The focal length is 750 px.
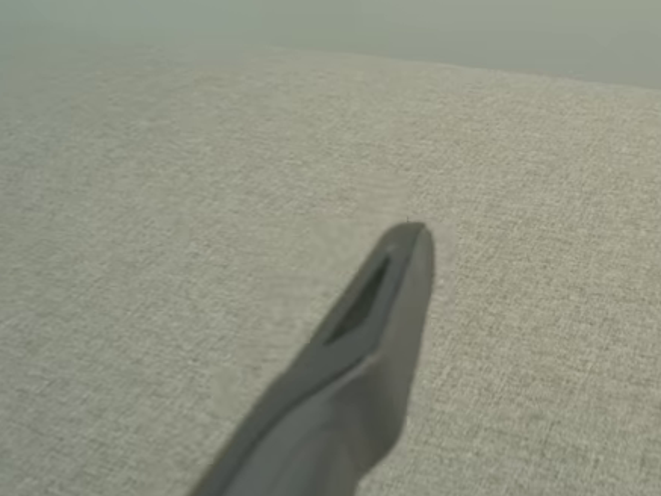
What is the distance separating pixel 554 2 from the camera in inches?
23.08

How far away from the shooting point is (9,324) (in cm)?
27.6

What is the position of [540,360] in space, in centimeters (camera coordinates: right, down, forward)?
(5.8, 3.2, 20.6)

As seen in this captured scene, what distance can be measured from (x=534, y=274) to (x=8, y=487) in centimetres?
15.2

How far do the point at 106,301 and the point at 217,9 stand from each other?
56.1 centimetres

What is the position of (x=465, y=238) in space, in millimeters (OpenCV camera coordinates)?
(46, -3, 257)

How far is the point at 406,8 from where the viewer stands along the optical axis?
66.2 cm

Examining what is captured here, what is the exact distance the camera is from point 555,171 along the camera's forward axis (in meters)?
0.279

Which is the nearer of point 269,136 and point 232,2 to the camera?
point 269,136

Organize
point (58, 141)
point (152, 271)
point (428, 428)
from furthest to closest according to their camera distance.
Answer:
point (58, 141) → point (152, 271) → point (428, 428)

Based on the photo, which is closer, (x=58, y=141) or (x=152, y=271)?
(x=152, y=271)

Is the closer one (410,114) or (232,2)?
(410,114)

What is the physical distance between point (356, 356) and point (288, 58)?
0.357 metres

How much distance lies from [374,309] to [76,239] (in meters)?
0.234

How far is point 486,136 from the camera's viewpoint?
311mm

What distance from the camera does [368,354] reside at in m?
0.087

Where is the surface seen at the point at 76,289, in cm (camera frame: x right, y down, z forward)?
(-8.1, 1.3, 28.2)

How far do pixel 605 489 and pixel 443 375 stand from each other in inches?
2.19

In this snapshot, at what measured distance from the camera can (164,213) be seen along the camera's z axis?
0.308 metres

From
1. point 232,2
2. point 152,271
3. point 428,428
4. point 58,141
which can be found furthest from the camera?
point 232,2

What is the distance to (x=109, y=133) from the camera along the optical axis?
0.374 m

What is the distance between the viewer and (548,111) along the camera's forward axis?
1.056ft
